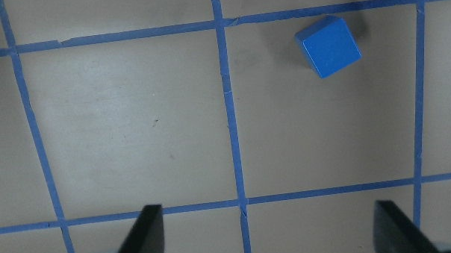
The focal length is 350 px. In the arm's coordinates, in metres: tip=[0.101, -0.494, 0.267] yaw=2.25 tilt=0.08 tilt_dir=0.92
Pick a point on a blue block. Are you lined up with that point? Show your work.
Blue block: at (327, 44)
Spot straight below the gripper: (246, 90)
Offset right in the image ≈ 0.085 m
Offset up in the image ≈ 0.059 m
Image right, in the arm's axes = (cos(yaw), sin(yaw)) = (cos(2.25), sin(2.25)) = (-0.628, 0.778)
Image up, in the arm's axes = (-sin(yaw), cos(yaw)) = (-0.778, -0.628)
Move = offset right · image right + offset up · image up = 0.085 · (-0.628, 0.778) + 0.059 · (-0.778, -0.628) = (-0.099, 0.029) m
New position = tip + move = (0.101, -0.494) + (-0.099, 0.029) = (0.002, -0.465) m
Length of the move = √((-0.099)² + 0.029²) = 0.103 m
Lined up (within 0.02 m)? 0.103 ≥ 0.02, so no
